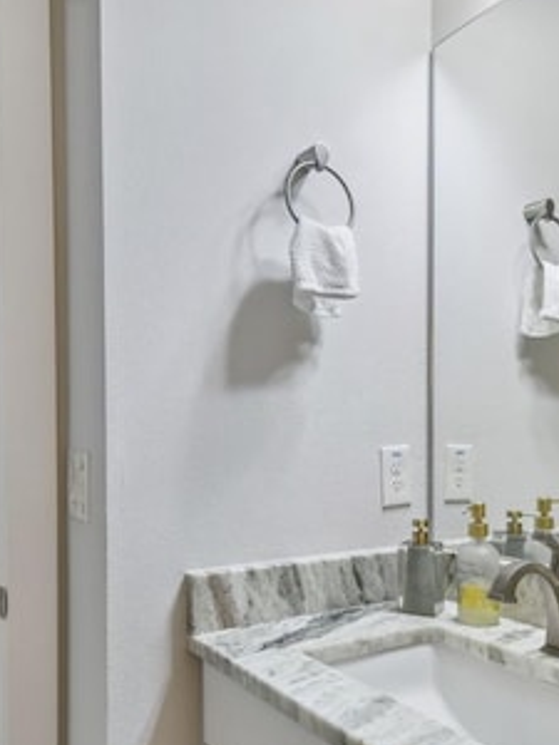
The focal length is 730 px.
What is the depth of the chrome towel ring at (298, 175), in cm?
125.6
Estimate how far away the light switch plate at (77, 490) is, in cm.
123.2
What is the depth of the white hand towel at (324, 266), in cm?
121.7
